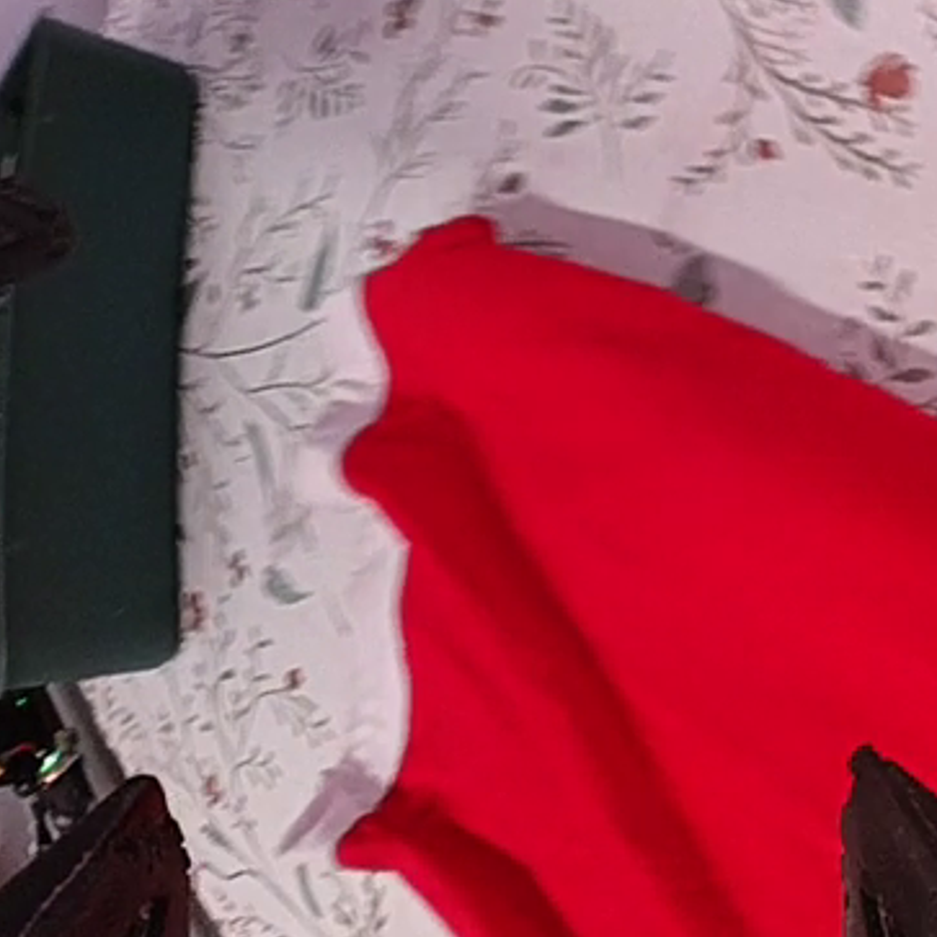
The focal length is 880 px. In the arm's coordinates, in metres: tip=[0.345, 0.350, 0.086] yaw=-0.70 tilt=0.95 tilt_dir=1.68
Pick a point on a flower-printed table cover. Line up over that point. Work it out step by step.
Flower-printed table cover: at (917, 63)
Spot straight below the gripper: (812, 700)
Error right in the picture ≈ 0.029 m
Error up in the picture ≈ 0.117 m
Picture right, in the arm's axes = (cos(yaw), sin(yaw)) = (cos(-0.70), sin(-0.70)) = (0.765, -0.644)
Picture up, in the arm's axes = (-sin(yaw), cos(yaw)) = (0.644, 0.765)
Move = error right * picture right + error up * picture up = 0.029 * (0.765, -0.644) + 0.117 * (0.644, 0.765) = (0.098, 0.071) m
Goal = tip + move = (0.345, 0.350) + (0.098, 0.071) = (0.443, 0.421) m
Length of the move = sqrt(0.098^2 + 0.071^2) = 0.121 m
Lined up to begin with (within 0.02 m)? 0.121 >= 0.02, so no
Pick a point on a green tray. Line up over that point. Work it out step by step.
Green tray: at (58, 367)
Spot straight below the gripper: (812, 700)
Error right in the picture ≈ -0.281 m
Error up in the picture ≈ 0.094 m
Picture right, in the arm's axes = (cos(yaw), sin(yaw)) = (cos(-0.70), sin(-0.70)) = (0.765, -0.644)
Picture up, in the arm's axes = (-sin(yaw), cos(yaw)) = (0.644, 0.765)
Move = error right * picture right + error up * picture up = -0.281 * (0.765, -0.644) + 0.094 * (0.644, 0.765) = (-0.154, 0.253) m
Goal = tip + move = (0.345, 0.350) + (-0.154, 0.253) = (0.191, 0.603) m
Length of the move = sqrt((-0.154)^2 + 0.253^2) = 0.296 m
Lined up to begin with (within 0.02 m)? 0.296 >= 0.02, so no
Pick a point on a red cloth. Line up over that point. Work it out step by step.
Red cloth: at (705, 566)
Spot straight below the gripper: (812, 700)
Error right in the picture ≈ -0.022 m
Error up in the picture ≈ 0.026 m
Picture right, in the arm's axes = (cos(yaw), sin(yaw)) = (cos(-0.70), sin(-0.70)) = (0.765, -0.644)
Picture up, in the arm's axes = (-sin(yaw), cos(yaw)) = (0.644, 0.765)
Move = error right * picture right + error up * picture up = -0.022 * (0.765, -0.644) + 0.026 * (0.644, 0.765) = (0.000, 0.034) m
Goal = tip + move = (0.345, 0.350) + (0.000, 0.034) = (0.345, 0.384) m
Length of the move = sqrt(0.000^2 + 0.034^2) = 0.034 m
Lined up to begin with (within 0.02 m)? 0.034 >= 0.02, so no
